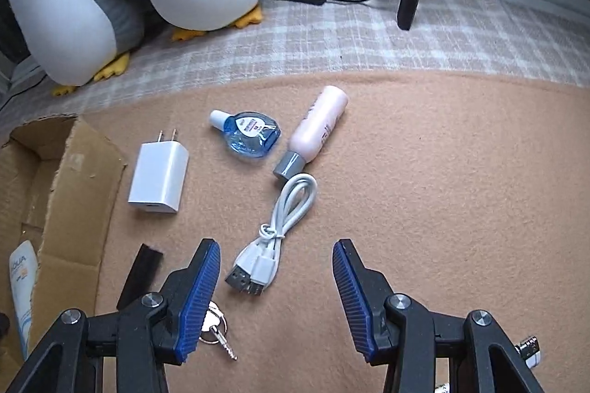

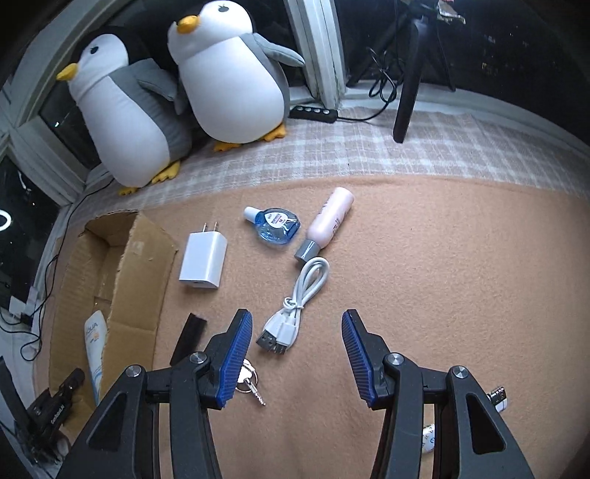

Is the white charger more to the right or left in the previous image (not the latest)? Left.
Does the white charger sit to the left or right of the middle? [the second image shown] Left.
